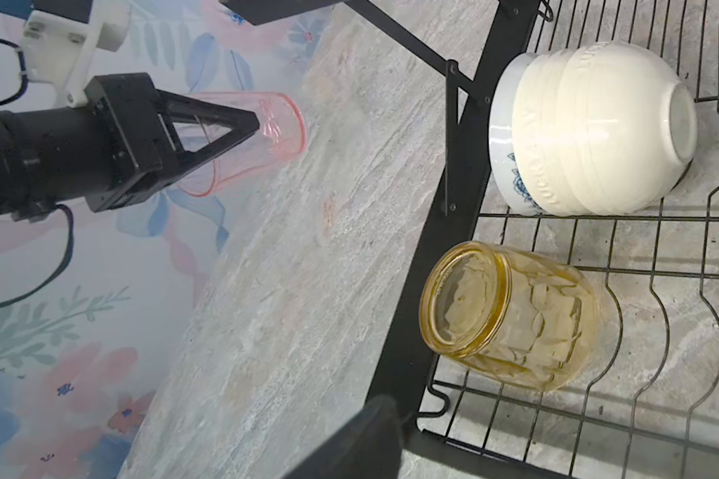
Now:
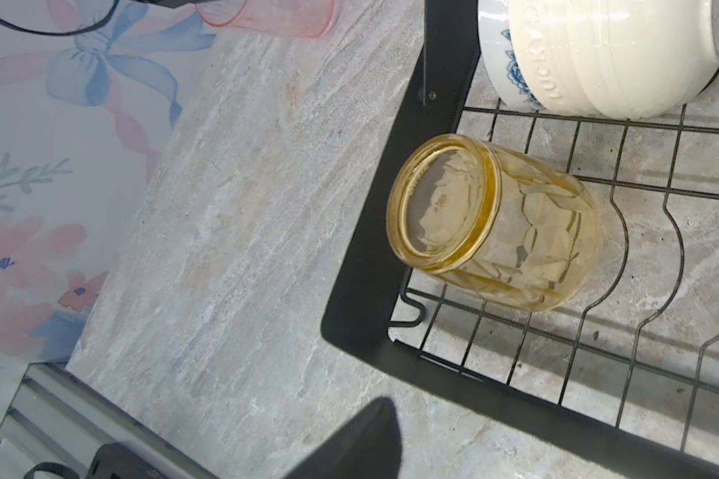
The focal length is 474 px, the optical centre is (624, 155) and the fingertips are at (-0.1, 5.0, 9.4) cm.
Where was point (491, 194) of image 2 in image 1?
[504, 288]
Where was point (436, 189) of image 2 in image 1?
[458, 288]
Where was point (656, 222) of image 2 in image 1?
[646, 302]
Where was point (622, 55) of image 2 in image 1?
[602, 166]
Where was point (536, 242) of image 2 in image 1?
[544, 327]
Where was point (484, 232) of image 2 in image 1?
[499, 320]
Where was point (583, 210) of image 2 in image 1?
[583, 296]
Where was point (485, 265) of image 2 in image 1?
[502, 349]
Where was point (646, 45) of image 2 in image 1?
[621, 156]
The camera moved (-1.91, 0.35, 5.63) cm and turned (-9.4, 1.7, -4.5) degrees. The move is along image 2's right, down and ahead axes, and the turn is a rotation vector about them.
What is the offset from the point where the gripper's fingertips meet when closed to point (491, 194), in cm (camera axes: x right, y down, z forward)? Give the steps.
Same point in image 1: (504, 288)
Lens distortion: small
Without the rotation = (504, 288) rotated by (9.4, -1.7, 4.5) degrees = (486, 198)
Shift in x = 486 - 491 = -5 px, too small to triangulate
Depth by eye ≈ 21.4 cm
Right of the camera ≈ -6.0 cm
Down from the camera ≈ 1.6 cm
From the fingertips = (right, down, depth) - fingertips = (-6.0, 1.6, 21.4) - (-0.1, 5.0, 9.4) = (-5.9, -3.4, 12.0) cm
Between the fingers? no
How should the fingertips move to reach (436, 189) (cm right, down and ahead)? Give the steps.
Same point in image 1: (458, 288)
Lens distortion: small
Without the rotation = (458, 288) rotated by (9.4, -1.7, 4.5) degrees = (440, 195)
Shift in y = 195 - 189 = 6 px, too small to triangulate
Depth by eye ≈ 22.8 cm
Right of the camera = (x - centre x) · depth / focal length = (436 - 624) · 22.8 / 474 = -9.0 cm
Down from the camera = (y - centre y) · depth / focal length = (189 - 155) · 22.8 / 474 = 1.6 cm
From the fingertips = (right, down, depth) - fingertips = (-9.0, 1.6, 22.8) - (-0.1, 5.0, 9.4) = (-8.9, -3.4, 13.4) cm
Between the fingers? no
